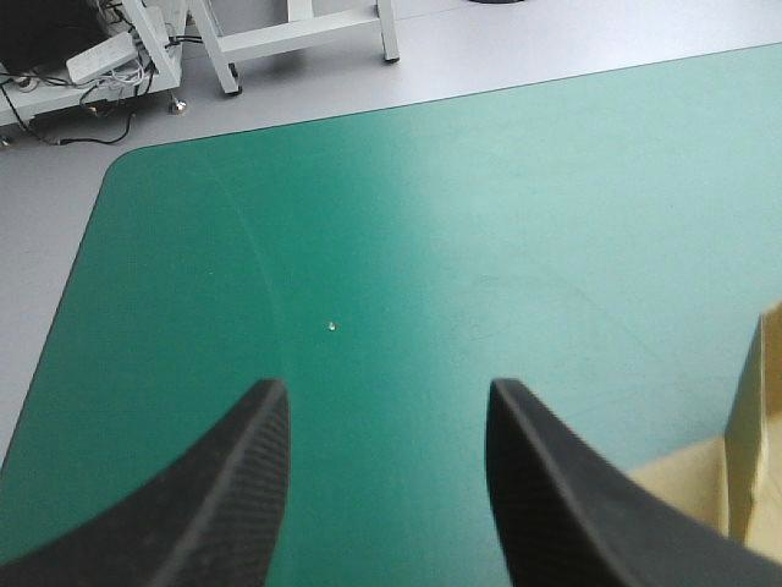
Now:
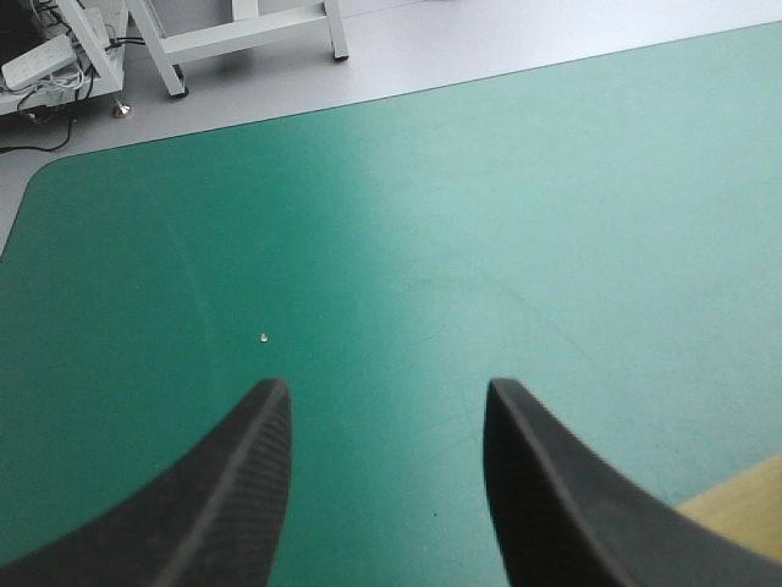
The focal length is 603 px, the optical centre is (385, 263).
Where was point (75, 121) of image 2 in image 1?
[133, 116]
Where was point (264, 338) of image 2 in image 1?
[332, 326]
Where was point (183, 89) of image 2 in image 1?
[237, 88]
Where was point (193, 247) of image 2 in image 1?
[262, 237]
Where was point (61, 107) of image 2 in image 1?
[121, 101]
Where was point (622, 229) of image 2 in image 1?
[693, 233]
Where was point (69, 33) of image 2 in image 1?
[131, 30]
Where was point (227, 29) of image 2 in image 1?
[283, 30]
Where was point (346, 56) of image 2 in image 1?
[397, 58]
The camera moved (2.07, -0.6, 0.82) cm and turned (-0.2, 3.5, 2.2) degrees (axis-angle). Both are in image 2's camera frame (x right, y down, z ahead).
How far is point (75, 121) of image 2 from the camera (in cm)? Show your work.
In image 1: (133, 116)
Lens distortion: small
With the camera's turn undone = (133, 116) rotated by (0.2, -3.5, -2.2) degrees = (83, 120)
Parallax in x = 83 − 75 = 8 px, too small to triangulate
Depth by eye ≈ 207.9 cm
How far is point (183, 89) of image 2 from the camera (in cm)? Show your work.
In image 1: (237, 88)
Lens distortion: small
With the camera's turn undone = (237, 88) rotated by (0.2, -3.5, -2.2) degrees = (190, 89)
Parallax in x = 190 − 183 = 7 px, too small to triangulate
Depth by eye ≈ 209.1 cm
